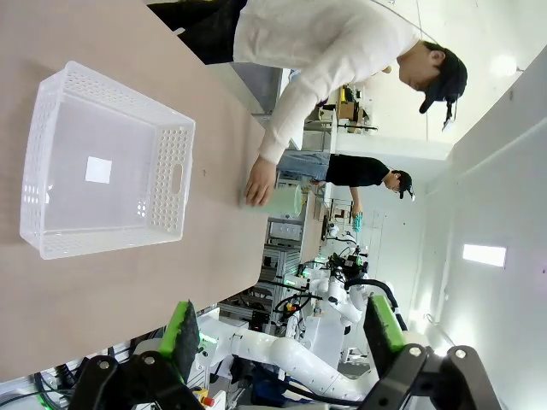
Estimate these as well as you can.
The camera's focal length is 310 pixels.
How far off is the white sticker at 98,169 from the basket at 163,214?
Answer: About 18 centimeters.
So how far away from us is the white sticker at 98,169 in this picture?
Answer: 46 centimeters or so.
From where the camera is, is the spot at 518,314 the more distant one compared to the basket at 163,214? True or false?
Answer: True
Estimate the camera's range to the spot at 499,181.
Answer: The spot at 499,181 sits about 299 centimeters away.
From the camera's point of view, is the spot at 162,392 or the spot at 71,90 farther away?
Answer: The spot at 71,90 is further away.
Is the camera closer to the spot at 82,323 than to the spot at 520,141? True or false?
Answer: True
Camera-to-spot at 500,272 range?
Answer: About 269 centimeters from the camera.
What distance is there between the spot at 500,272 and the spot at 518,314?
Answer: Looks like 65 centimeters.
